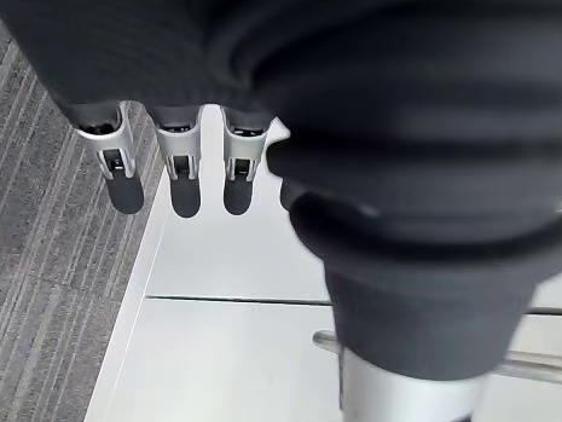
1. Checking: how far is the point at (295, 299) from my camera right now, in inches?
12.3
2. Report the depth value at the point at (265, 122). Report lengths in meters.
0.144
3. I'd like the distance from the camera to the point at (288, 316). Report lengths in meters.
0.308
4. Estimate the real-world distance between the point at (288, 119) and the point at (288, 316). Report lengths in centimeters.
26.1
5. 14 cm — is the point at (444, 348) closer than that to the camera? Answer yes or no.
Yes.
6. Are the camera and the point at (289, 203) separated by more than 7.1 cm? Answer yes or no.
Yes.
